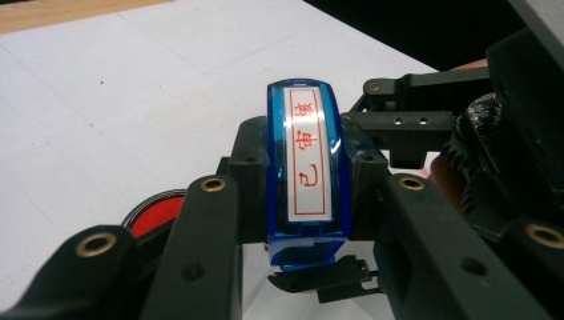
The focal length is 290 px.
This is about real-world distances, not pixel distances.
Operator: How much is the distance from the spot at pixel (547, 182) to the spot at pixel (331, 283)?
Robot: It comes to 0.081 m.
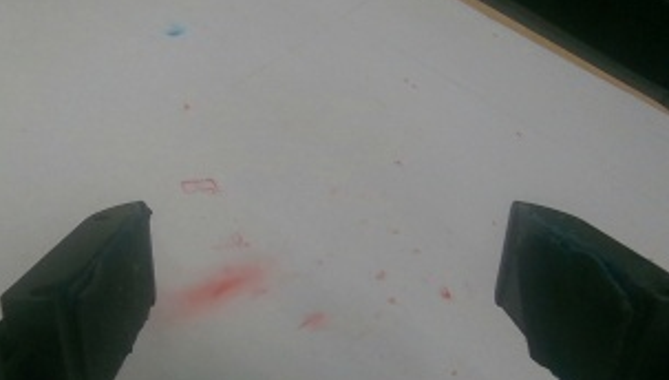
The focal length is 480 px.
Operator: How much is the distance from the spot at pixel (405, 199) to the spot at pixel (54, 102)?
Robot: It comes to 0.149 m.
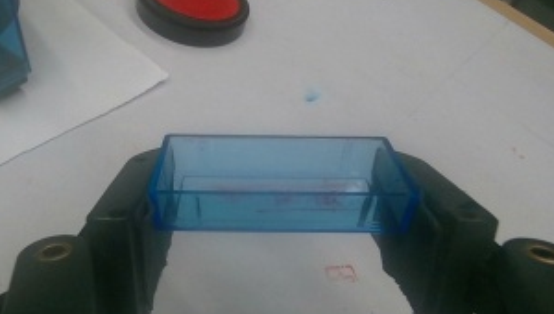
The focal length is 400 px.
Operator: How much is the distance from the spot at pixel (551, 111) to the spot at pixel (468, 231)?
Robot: It comes to 0.294 m.
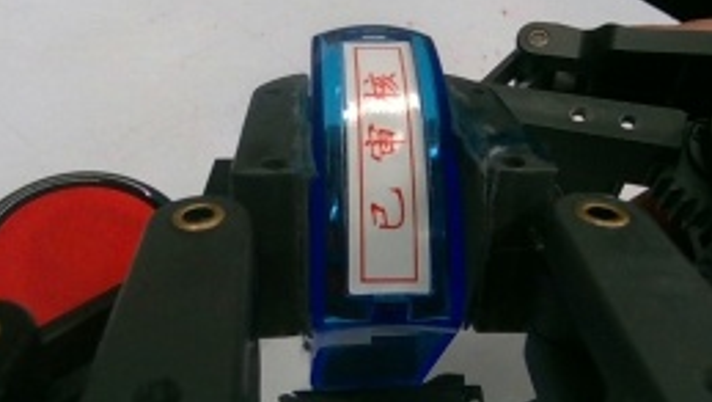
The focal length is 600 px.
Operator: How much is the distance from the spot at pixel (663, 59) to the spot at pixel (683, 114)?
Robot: It comes to 0.013 m.
